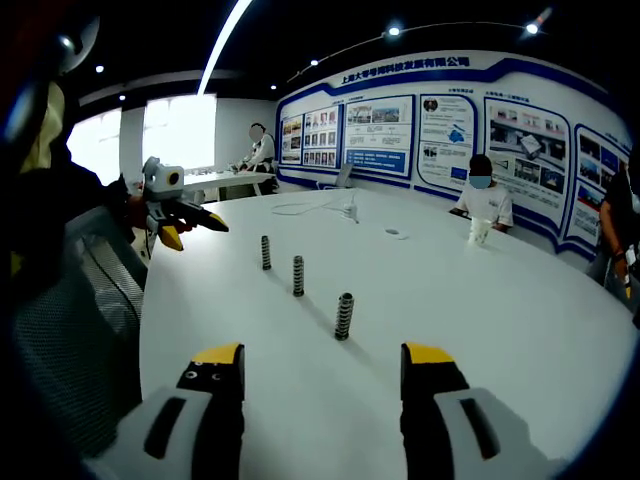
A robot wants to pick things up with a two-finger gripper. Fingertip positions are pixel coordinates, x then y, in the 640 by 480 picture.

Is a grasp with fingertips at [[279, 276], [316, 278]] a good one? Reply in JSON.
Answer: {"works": true}

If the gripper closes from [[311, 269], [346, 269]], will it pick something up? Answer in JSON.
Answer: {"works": false, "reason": "misses"}

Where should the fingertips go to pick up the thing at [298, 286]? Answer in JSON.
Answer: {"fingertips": [[288, 271], [309, 283]]}

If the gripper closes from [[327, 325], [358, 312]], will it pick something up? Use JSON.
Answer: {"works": true}

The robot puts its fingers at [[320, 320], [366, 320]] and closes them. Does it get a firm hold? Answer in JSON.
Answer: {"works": true}

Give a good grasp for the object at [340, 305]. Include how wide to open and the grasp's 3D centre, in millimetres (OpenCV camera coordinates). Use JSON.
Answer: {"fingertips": [[327, 316], [360, 321]], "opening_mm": 36, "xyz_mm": [21, 77, 214]}

